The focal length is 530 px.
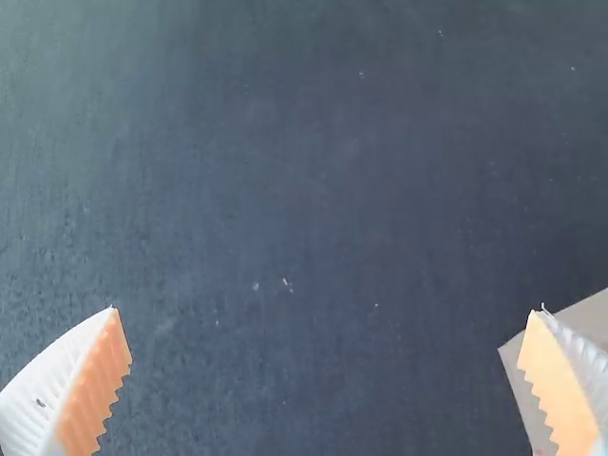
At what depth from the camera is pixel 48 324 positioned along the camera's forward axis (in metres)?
0.350

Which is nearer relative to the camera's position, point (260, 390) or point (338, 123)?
point (260, 390)

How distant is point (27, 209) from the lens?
39.0cm

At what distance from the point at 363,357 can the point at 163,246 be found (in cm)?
16.1

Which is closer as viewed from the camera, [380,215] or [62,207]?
[380,215]

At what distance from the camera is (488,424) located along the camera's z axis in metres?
0.297

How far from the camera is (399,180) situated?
0.361m

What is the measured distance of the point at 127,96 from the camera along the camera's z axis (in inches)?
16.45

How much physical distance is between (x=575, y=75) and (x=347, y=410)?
0.323m

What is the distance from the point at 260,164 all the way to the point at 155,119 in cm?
10.8

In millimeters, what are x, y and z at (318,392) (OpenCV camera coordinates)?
(-6, 97, 316)

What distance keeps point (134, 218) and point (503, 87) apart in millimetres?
303

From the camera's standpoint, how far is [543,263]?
329 millimetres

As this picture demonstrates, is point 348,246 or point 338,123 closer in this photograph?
point 348,246

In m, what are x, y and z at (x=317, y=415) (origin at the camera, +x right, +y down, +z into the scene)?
(-0.006, 0.111, 0.311)

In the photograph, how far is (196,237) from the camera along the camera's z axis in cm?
36.2

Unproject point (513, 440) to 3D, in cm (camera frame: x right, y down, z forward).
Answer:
(11.8, 12.9, 29.1)

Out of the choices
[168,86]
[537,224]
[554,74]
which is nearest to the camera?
[537,224]

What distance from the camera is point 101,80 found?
43.1 centimetres

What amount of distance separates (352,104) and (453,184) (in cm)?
9.9

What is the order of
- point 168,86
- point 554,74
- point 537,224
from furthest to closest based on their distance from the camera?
point 168,86 → point 554,74 → point 537,224

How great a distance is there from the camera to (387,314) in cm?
32.9

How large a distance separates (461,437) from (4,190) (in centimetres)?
43.6
